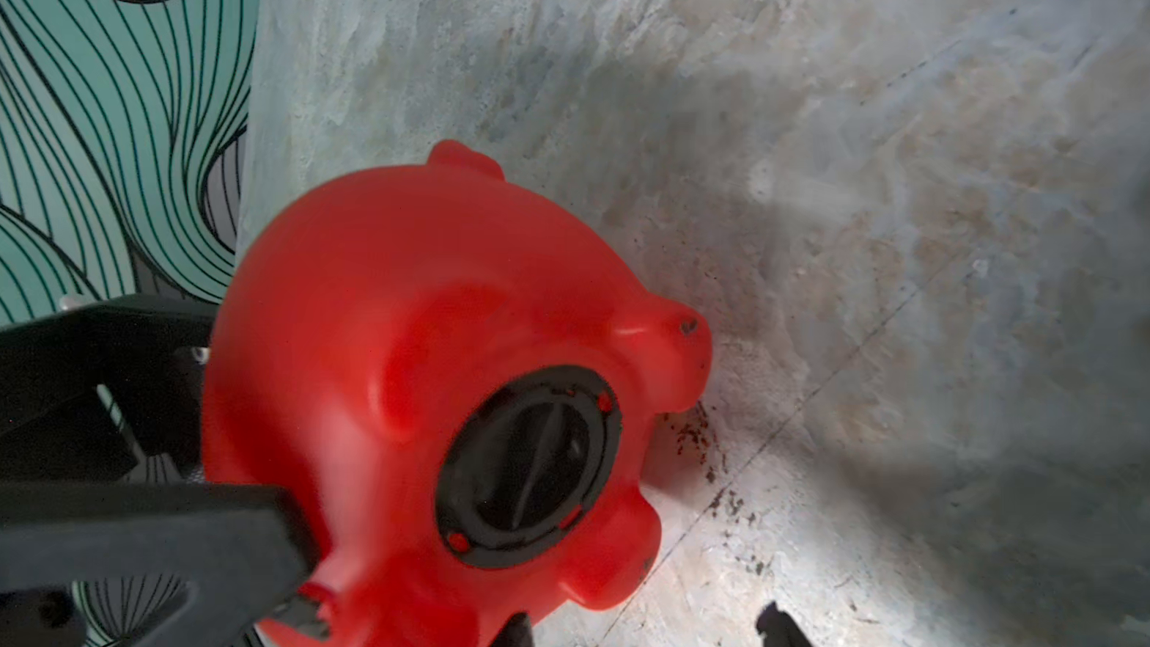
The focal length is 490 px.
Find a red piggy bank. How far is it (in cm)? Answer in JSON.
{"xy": [446, 368], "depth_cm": 8.1}
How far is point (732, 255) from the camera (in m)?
0.14
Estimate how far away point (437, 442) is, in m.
0.08
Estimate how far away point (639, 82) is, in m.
0.16
